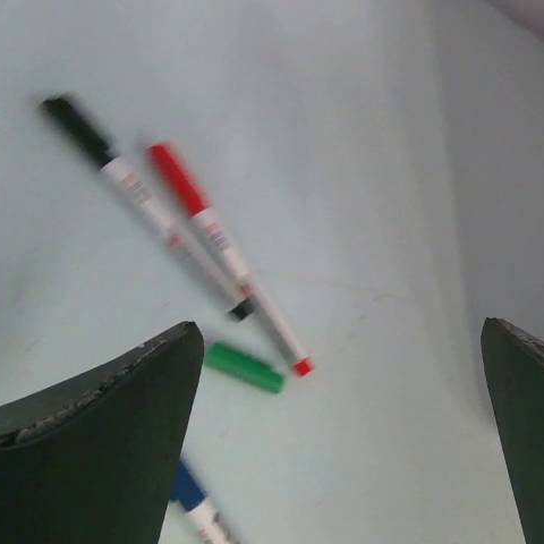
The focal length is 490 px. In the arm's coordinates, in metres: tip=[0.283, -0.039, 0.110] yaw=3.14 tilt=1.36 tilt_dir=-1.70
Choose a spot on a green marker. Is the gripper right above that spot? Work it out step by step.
Green marker: pixel (227, 359)
Where the gripper would land: (229, 398)
Gap right in the image ≈ -0.005 m
Gap up in the image ≈ 0.017 m
Image right, in the arm's axes = (cos(yaw), sin(yaw)) = (cos(3.14), sin(3.14)) = (-1.000, 0.002)
Image up, in the arm's axes = (-sin(yaw), cos(yaw)) = (-0.002, -1.000)
Move = gap right * image right + gap up * image up = -0.005 * (-1.000, 0.002) + 0.017 * (-0.002, -1.000) = (0.005, -0.017) m
Goal = tip + move = (0.283, -0.039) + (0.005, -0.017) = (0.288, -0.056) m
Length of the move = sqrt(0.005^2 + (-0.017)^2) = 0.018 m
Lined up (within 0.02 m)? 0.018 < 0.02, so yes
